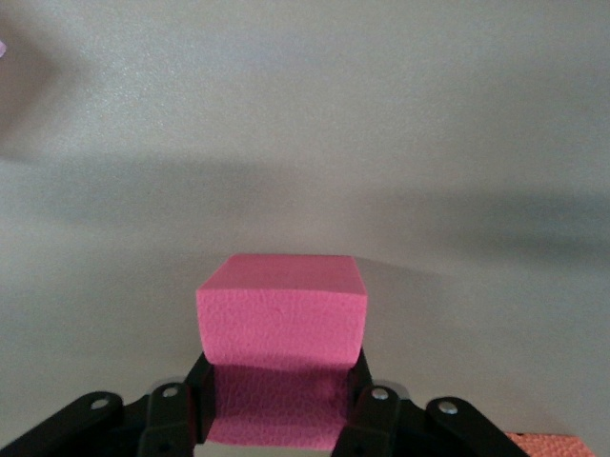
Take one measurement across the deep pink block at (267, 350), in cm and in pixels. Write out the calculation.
True size ≈ 5.5 cm
Edges: (204, 349), (357, 353)
Size in the image = √((357 - 204)² + (353 - 349)²) = 153 px
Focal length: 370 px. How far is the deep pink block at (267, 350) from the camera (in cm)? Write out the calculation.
Depth = focal length · true size / size in the image = 370 · 5.5 / 153 = 13.3 cm
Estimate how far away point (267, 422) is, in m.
0.137
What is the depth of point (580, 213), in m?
0.179
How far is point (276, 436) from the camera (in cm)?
13.8
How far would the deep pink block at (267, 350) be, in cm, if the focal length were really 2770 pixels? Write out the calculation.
Depth = focal length · true size / size in the image = 2770 · 5.5 / 153 = 99.6 cm
